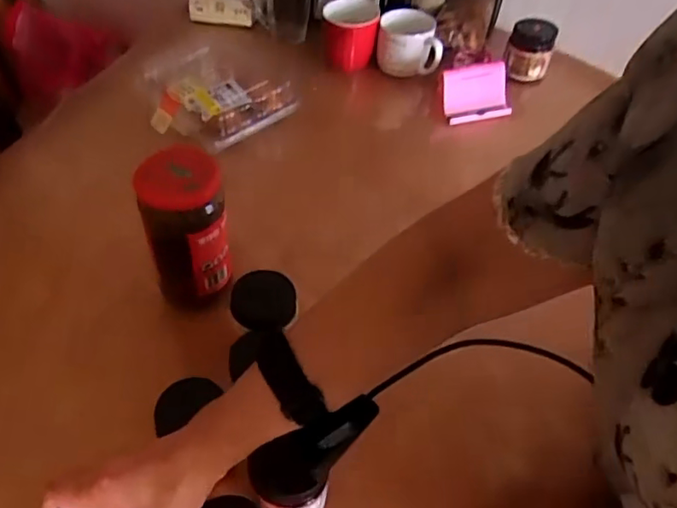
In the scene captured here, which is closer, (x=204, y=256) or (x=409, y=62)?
(x=204, y=256)

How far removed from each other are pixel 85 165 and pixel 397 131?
19.07 inches

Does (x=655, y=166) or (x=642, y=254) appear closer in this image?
(x=655, y=166)

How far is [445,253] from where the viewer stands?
1.260 ft

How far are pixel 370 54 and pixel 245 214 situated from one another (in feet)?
1.19

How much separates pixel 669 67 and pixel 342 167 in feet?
2.09

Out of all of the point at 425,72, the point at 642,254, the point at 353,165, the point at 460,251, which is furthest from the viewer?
the point at 425,72

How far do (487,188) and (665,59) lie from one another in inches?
5.03

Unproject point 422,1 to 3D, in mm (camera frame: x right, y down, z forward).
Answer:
(140, -446, 1073)

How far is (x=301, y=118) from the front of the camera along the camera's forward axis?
2.864 feet

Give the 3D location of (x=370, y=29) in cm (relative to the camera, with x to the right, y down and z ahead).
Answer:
(4.5, -35.2, 93.7)

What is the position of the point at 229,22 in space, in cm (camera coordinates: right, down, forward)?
(-21.2, -44.0, 109.5)

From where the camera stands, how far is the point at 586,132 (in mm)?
303

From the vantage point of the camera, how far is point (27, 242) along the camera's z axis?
71.7 cm

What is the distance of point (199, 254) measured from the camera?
572mm

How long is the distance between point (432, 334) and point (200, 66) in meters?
0.73

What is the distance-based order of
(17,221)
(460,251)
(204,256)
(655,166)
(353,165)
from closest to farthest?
(655,166) → (460,251) → (204,256) → (17,221) → (353,165)

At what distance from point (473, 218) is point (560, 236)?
66 millimetres

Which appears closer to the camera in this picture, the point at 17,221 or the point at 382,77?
the point at 17,221

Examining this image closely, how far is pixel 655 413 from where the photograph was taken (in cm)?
28.6

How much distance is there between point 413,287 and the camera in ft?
1.28

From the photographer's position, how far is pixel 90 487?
0.36 meters

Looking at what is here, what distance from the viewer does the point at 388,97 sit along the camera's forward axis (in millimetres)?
966
